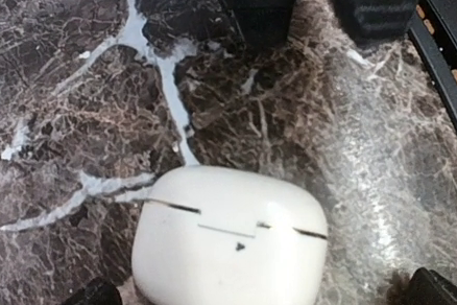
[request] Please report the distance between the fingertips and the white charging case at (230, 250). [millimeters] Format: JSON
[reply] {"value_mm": 23}
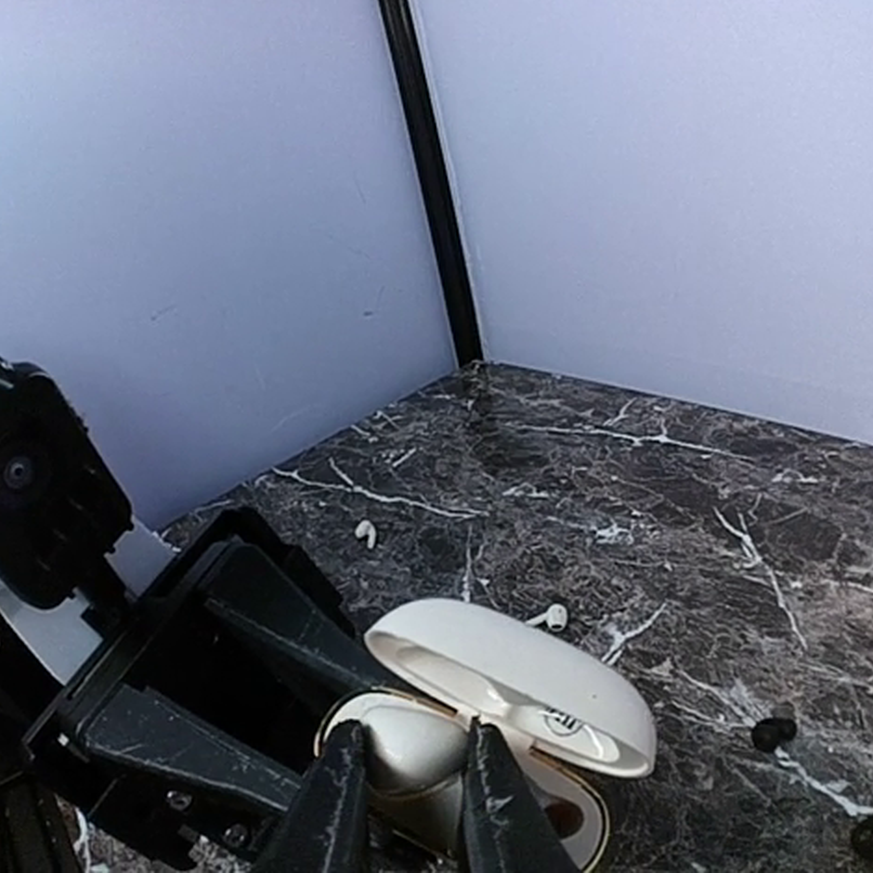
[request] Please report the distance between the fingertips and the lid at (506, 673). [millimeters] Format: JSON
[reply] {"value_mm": 20}
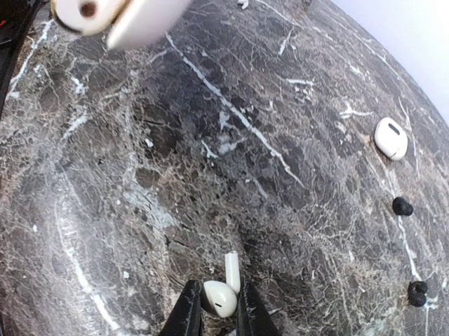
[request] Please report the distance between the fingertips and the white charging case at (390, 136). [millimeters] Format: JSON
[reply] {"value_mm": 241}
